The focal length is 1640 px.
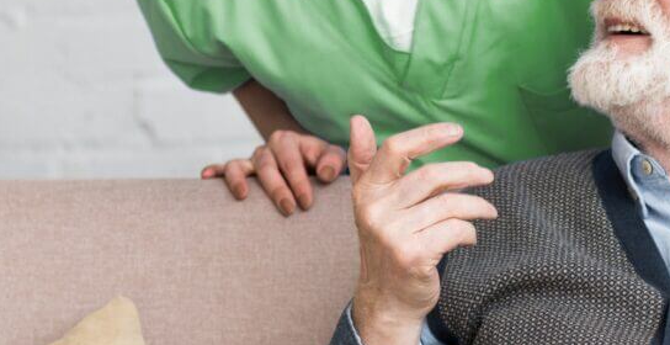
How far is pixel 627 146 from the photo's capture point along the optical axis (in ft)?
4.87

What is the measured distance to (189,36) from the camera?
177 centimetres

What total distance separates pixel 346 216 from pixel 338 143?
0.15 meters

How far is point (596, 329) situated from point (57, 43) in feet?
4.97

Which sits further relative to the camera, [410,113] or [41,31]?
[41,31]

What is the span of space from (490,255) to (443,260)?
45 millimetres

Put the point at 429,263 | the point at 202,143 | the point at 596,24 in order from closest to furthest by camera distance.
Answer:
the point at 429,263
the point at 596,24
the point at 202,143

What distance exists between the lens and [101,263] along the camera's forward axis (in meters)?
1.69

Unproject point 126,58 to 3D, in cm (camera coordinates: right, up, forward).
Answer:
(-34, 18, 266)

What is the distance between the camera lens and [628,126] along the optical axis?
1498 millimetres

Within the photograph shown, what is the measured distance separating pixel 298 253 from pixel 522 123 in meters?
0.28

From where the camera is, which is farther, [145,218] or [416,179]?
[145,218]

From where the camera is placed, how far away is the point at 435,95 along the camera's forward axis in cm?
172

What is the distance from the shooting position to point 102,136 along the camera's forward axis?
2.69 meters

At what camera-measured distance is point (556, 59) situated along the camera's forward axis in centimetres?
170

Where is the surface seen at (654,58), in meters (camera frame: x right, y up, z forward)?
(0.29, 0.10, 1.46)

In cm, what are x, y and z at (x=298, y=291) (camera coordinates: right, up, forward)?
(-4, -12, 166)

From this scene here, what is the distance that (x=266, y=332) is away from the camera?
5.42 feet

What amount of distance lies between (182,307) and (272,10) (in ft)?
1.07

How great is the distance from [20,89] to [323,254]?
1.21 meters

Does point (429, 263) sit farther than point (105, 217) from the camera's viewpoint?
No

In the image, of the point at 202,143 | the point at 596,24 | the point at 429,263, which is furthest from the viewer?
the point at 202,143

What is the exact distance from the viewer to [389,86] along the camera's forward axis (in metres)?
1.72
